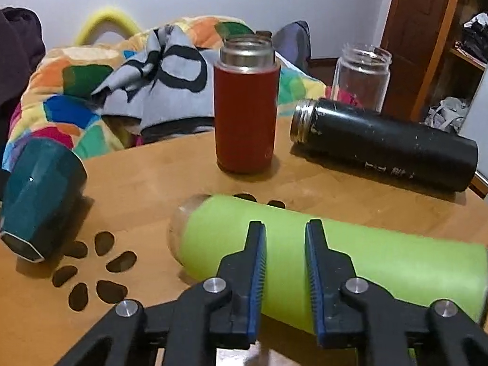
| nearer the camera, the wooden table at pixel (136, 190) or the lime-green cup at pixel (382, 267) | The lime-green cup |
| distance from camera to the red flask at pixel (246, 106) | 24.7 cm |
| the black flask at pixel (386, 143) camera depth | 28.7 cm |
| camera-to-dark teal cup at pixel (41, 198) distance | 15.9 cm |
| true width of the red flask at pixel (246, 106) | 5.9 cm |
